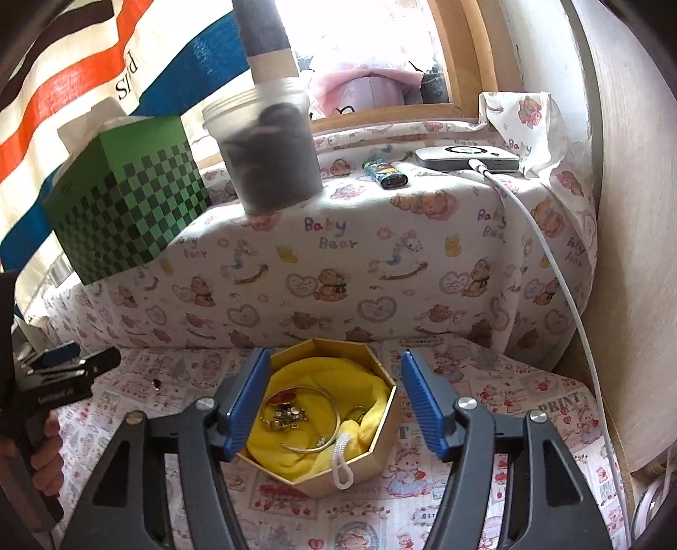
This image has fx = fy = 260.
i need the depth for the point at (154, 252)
19.3 centimetres
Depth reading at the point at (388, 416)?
14.3 centimetres
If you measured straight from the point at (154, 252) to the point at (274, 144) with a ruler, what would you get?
14.3 centimetres
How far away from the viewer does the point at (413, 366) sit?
9.8 centimetres
